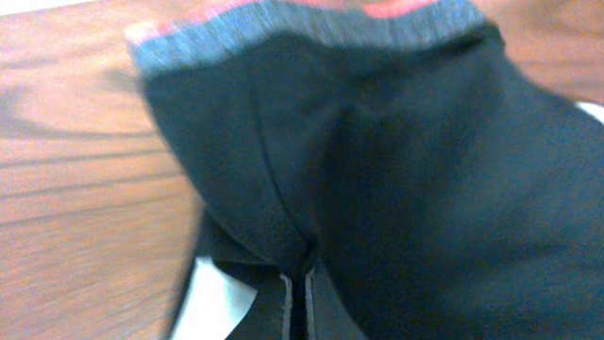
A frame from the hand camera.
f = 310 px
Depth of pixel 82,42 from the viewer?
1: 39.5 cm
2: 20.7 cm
2
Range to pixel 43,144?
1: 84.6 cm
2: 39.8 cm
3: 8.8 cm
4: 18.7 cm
4
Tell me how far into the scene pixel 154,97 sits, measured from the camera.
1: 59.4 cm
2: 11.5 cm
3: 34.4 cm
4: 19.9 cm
4
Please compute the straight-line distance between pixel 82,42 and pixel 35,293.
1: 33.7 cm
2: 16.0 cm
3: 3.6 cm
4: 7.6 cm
2
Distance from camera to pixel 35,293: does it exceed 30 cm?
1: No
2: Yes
1
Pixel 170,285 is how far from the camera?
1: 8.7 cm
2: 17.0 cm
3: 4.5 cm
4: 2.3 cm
2
